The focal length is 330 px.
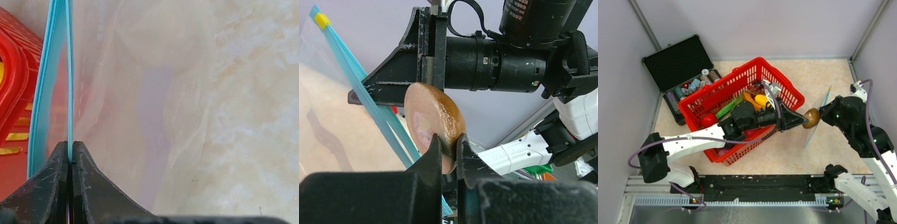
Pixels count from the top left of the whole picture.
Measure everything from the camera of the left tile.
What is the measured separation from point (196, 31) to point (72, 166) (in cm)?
32.4

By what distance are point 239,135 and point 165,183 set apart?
0.099 metres

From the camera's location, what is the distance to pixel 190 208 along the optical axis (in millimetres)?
394

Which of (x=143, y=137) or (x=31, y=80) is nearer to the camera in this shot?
(x=31, y=80)

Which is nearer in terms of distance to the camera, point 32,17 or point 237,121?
point 237,121

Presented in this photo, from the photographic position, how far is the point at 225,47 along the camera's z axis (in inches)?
15.40

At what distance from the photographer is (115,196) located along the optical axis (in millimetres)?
88

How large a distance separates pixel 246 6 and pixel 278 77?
85 mm

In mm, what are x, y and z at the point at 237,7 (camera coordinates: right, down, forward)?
(94, -117, 389)

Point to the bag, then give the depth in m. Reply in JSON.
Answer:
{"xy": [139, 69], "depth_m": 0.409}

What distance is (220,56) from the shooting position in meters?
0.393

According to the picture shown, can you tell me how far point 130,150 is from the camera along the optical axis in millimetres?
408

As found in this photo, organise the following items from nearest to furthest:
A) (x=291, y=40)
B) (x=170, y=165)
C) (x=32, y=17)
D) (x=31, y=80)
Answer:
(x=31, y=80) < (x=291, y=40) < (x=170, y=165) < (x=32, y=17)

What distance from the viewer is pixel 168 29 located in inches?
16.25

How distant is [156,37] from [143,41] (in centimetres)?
1.7

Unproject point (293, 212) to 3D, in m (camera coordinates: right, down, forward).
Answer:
(0.138, 0.099, 0.363)

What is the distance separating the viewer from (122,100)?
1.331ft

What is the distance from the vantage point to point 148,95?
40.8 cm
